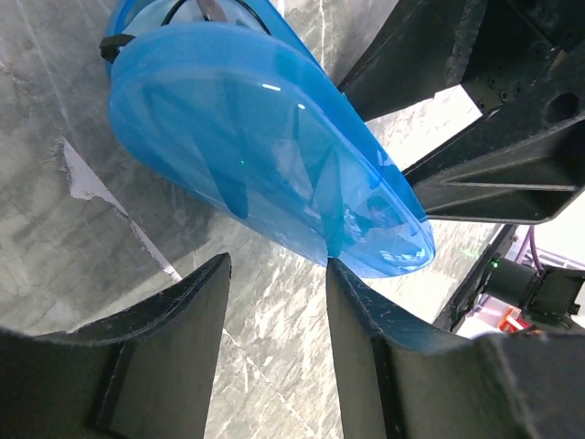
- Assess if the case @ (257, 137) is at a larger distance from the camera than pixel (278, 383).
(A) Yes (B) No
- B
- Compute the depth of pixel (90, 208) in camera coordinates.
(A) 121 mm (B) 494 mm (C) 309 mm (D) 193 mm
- A
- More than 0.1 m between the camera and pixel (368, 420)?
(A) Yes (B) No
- B
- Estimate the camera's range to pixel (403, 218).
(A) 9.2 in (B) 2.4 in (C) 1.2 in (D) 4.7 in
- D
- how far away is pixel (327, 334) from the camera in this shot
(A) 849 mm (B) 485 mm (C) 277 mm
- C
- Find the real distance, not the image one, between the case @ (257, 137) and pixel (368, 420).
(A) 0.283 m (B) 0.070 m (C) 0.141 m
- B
